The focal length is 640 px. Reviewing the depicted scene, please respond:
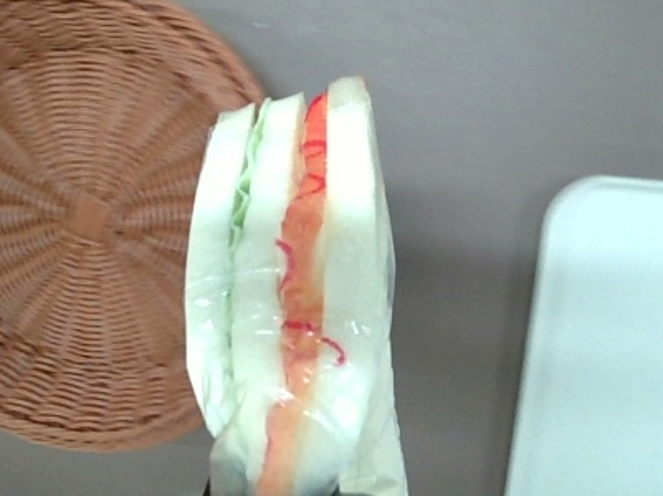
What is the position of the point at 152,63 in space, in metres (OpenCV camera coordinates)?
(-0.112, -0.115, 0.402)

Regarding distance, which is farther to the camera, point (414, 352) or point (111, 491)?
point (111, 491)

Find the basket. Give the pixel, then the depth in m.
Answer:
[15, 207], 0.431 m

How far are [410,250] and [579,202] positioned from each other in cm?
10.9

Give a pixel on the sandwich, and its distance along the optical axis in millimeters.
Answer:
(296, 333), 138 millimeters

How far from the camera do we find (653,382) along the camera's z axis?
0.413 m

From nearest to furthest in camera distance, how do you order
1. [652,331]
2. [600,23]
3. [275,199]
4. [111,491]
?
1. [275,199]
2. [600,23]
3. [652,331]
4. [111,491]

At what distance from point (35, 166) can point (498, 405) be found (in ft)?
1.143

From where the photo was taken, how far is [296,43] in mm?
405

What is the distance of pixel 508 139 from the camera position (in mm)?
401

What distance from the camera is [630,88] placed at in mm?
387

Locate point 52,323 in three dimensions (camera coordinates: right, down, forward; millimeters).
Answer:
(-194, 52, 443)

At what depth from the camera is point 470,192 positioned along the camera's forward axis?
0.409 m

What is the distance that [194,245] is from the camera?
0.509 ft

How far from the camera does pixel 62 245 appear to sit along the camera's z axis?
432mm

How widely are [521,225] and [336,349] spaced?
0.985ft

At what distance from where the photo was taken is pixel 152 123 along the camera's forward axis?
16.09 inches

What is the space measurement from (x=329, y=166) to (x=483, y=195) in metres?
0.267
